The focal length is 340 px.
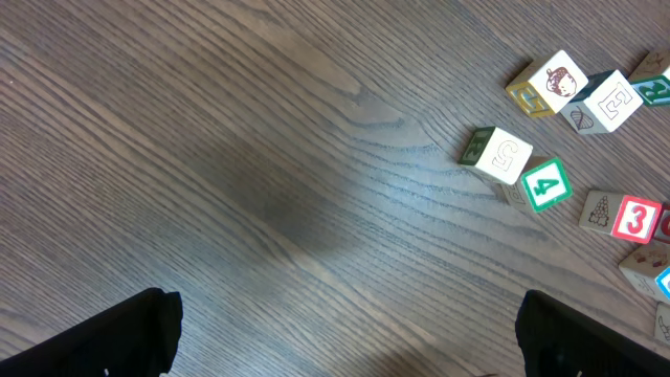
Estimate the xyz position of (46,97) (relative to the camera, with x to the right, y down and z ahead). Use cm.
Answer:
(-20.1, -6.4, 23.4)

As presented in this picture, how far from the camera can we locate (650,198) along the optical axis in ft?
0.875

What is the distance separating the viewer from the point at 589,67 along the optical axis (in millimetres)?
253

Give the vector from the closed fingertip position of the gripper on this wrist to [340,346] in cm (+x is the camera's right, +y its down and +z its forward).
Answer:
(0.5, 8.9, 17.1)

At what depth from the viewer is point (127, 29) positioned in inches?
9.14

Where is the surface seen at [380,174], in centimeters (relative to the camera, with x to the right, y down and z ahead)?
(3.3, -1.1, 25.3)

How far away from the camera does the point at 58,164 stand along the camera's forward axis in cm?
23.9

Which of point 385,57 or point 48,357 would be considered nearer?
point 48,357

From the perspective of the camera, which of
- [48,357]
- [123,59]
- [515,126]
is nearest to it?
[48,357]

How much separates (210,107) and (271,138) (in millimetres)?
48

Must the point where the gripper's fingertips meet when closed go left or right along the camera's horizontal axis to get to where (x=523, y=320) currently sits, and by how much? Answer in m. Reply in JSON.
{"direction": "right", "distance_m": 0.050}

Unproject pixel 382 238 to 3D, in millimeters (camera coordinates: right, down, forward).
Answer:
(35, 37, 258)

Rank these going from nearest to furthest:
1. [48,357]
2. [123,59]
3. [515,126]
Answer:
[48,357] < [123,59] < [515,126]

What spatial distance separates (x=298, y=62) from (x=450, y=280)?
0.200 metres

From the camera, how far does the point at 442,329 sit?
269 millimetres

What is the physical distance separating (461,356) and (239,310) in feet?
0.593

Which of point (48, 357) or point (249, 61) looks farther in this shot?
point (249, 61)

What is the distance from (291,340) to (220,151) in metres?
0.154

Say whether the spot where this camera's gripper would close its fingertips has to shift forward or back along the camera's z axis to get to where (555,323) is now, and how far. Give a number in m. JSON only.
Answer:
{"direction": "back", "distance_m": 0.021}

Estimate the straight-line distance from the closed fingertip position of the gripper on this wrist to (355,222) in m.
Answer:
0.162

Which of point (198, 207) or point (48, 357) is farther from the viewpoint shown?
point (198, 207)

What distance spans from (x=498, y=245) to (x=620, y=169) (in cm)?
11.2

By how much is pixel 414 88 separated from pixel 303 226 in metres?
0.130

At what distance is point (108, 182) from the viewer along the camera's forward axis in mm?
243

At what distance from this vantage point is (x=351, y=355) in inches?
10.54

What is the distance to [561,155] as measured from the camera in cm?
25.9

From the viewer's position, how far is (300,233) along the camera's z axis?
0.254m
